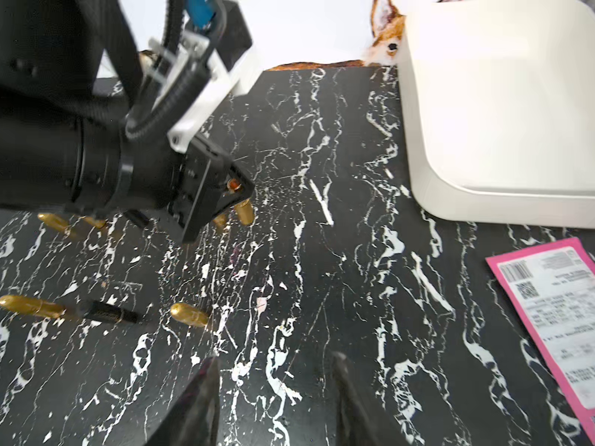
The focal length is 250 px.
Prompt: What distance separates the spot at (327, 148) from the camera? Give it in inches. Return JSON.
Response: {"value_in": 16.7}

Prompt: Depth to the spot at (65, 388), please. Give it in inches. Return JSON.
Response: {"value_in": 11.1}

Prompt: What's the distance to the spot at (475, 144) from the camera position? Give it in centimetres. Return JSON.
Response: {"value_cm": 40.4}

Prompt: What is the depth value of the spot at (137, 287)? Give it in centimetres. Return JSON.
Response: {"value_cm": 33.4}

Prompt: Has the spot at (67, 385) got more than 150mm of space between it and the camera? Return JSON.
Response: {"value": true}

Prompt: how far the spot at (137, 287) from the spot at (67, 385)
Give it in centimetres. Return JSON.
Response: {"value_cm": 12.7}

